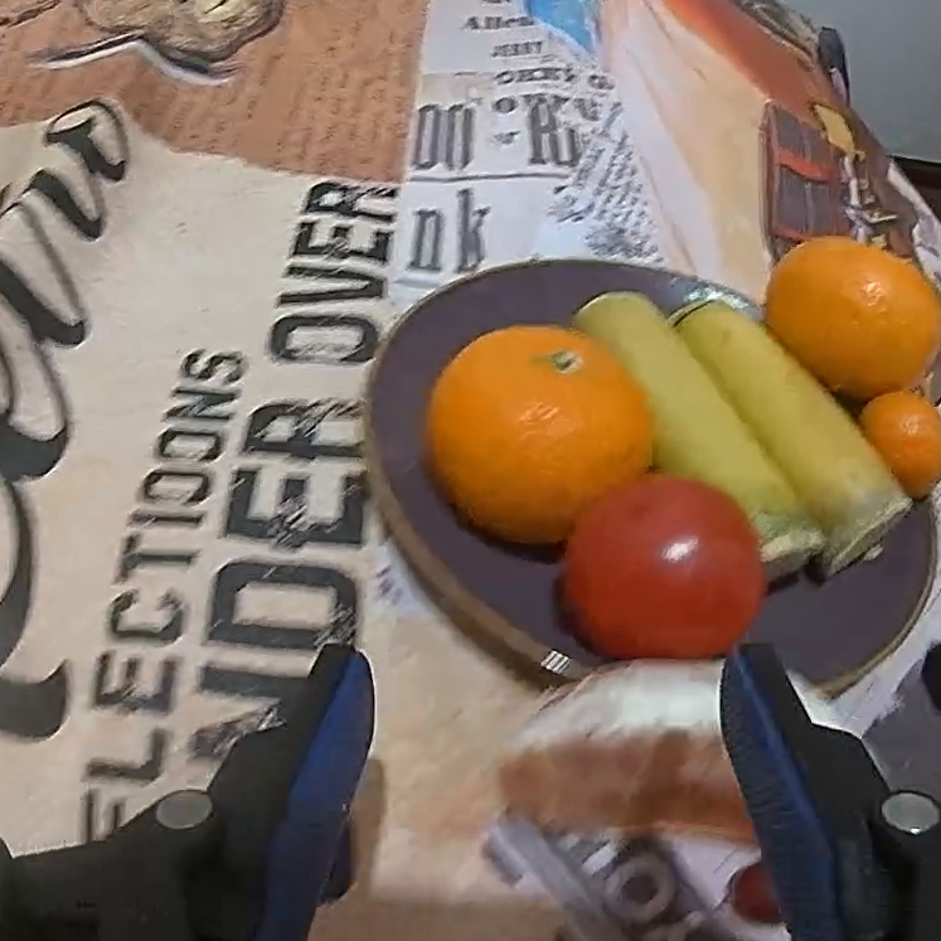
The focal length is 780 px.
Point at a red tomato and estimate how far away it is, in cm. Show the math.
Pixel: (664, 575)
Endpoints: (563, 566), (761, 566)
Apparent size = 761 − 563 = 198 px
True size ≈ 4.7 cm
Distance = focal length × true size / apparent size = 780 × 4.7 / 198 = 18.5 cm
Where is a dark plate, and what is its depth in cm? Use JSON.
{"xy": [839, 626], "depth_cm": 21.5}
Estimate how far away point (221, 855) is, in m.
0.069
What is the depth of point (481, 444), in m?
0.197
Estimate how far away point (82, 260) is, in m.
0.249
